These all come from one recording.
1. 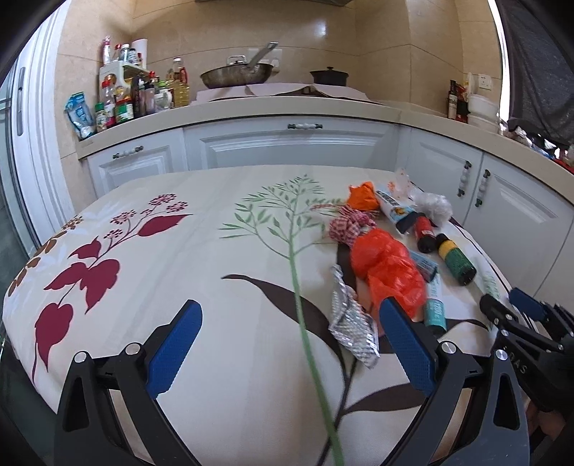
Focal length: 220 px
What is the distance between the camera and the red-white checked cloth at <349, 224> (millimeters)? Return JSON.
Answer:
{"estimate_mm": 218}
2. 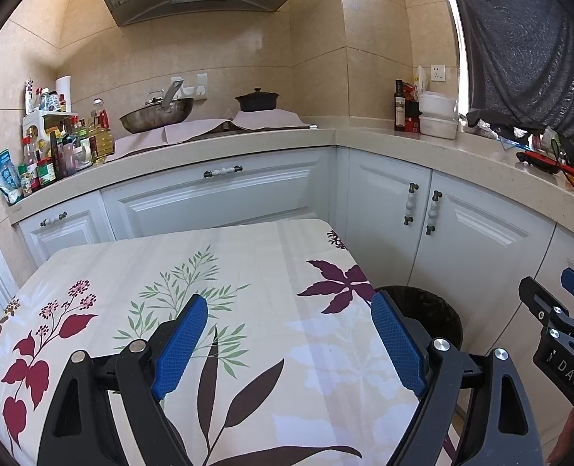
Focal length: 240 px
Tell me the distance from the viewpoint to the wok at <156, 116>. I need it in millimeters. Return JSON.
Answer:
{"estimate_mm": 666}
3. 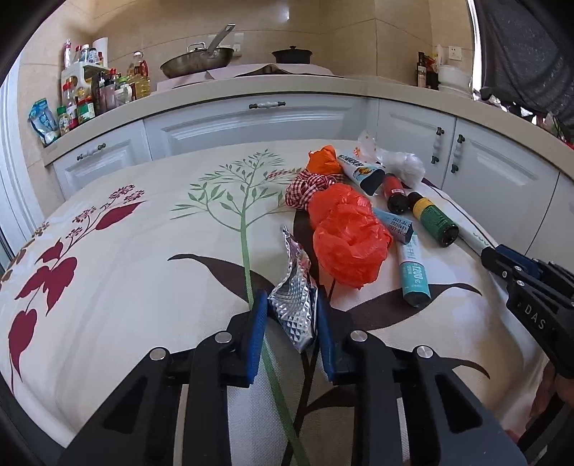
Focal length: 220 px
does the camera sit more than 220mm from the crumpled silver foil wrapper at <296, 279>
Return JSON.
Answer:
{"estimate": false}
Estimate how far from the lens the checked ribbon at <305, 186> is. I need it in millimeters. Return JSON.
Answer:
{"estimate_mm": 197}
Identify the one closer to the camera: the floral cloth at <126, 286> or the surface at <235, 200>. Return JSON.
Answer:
{"estimate": "floral cloth at <126, 286>"}
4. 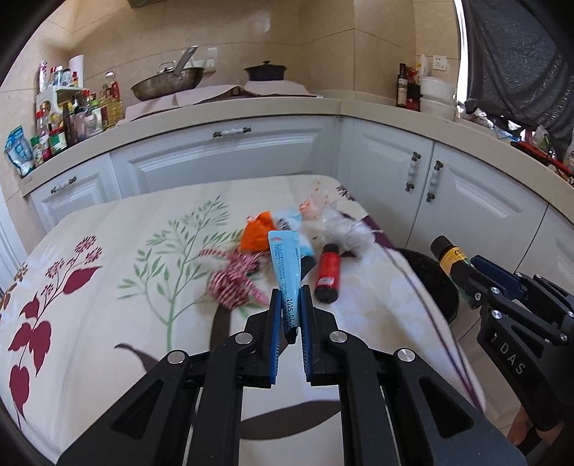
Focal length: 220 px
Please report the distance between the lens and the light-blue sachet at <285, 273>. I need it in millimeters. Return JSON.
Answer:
{"estimate_mm": 132}
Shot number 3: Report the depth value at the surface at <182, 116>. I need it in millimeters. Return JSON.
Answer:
{"estimate_mm": 521}
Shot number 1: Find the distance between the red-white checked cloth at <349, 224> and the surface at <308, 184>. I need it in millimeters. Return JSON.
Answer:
{"estimate_mm": 190}
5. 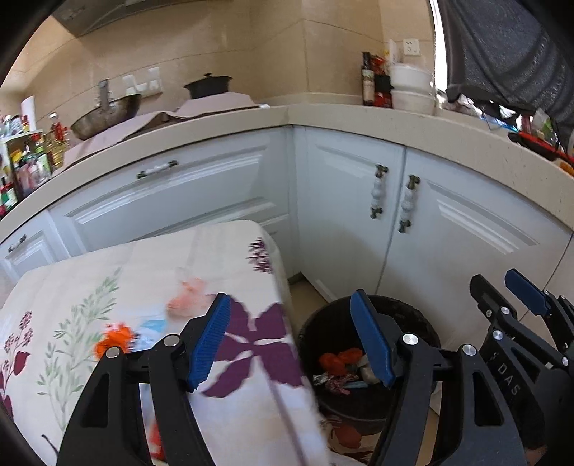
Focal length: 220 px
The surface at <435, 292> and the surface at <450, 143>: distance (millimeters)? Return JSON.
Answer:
{"estimate_mm": 292}
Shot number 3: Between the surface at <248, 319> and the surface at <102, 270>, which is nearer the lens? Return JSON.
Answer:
{"estimate": "surface at <248, 319>"}
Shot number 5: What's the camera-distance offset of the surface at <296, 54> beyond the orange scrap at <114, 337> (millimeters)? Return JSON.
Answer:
{"estimate_mm": 458}
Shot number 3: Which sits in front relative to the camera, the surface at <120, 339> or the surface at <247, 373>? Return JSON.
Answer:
{"estimate": "surface at <247, 373>"}
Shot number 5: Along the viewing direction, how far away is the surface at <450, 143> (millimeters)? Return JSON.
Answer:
{"estimate_mm": 232}
